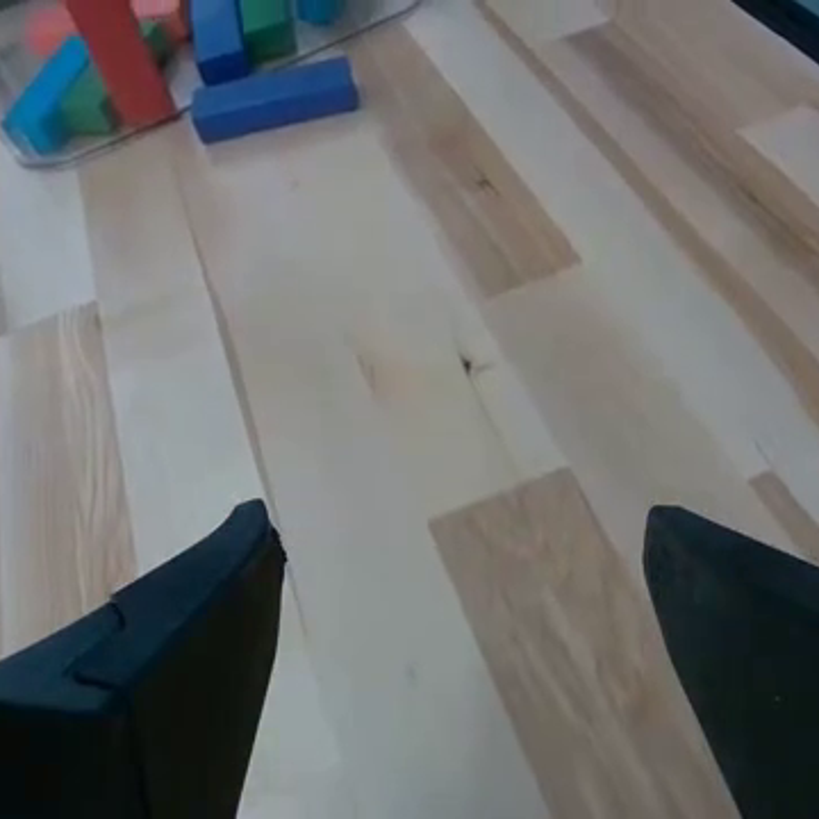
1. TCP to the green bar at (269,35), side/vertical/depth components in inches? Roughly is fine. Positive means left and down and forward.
[3, -4, 12]
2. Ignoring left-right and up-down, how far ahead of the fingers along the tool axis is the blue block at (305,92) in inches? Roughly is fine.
11
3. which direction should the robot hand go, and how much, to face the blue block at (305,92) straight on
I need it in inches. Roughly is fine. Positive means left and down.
[2, -3]
